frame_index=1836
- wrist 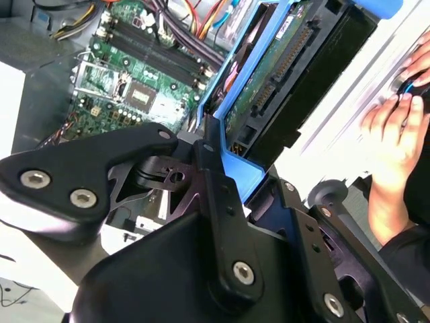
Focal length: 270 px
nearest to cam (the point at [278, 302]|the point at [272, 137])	the point at [278, 302]
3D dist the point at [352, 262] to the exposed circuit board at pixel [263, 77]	8.6 centimeters
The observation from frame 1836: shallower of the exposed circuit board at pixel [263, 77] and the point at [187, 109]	the exposed circuit board at pixel [263, 77]
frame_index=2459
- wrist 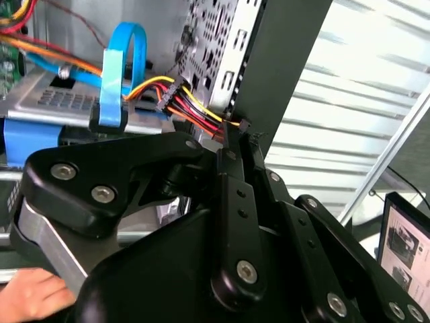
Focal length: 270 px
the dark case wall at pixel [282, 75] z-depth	15.2 centimeters
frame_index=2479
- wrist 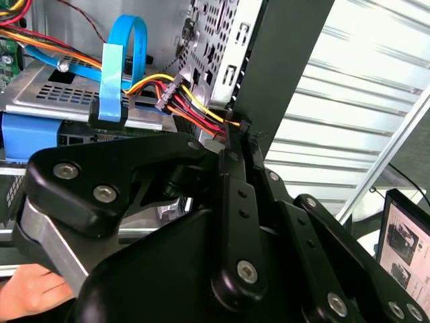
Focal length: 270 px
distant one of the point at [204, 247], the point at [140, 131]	the point at [140, 131]
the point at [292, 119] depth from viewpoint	39.0 centimeters
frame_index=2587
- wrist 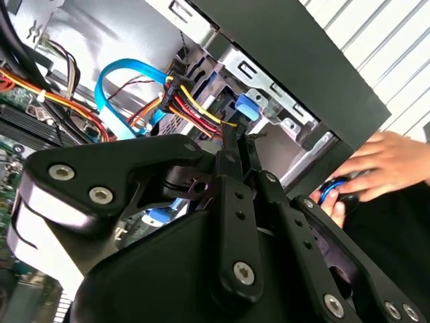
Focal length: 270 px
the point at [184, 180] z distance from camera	10.9 centimeters
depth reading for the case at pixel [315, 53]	15.0 centimeters
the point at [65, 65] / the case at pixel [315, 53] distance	25.7 centimeters
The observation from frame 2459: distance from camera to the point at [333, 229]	10.3 centimeters
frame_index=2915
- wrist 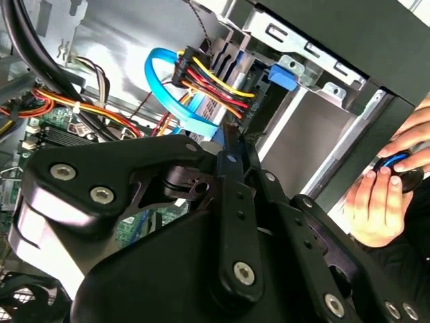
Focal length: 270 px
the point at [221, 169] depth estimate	11.1 centimeters
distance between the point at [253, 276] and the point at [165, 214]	32.4 centimeters
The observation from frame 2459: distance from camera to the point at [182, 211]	20.2 centimeters
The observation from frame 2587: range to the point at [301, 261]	7.5 centimeters
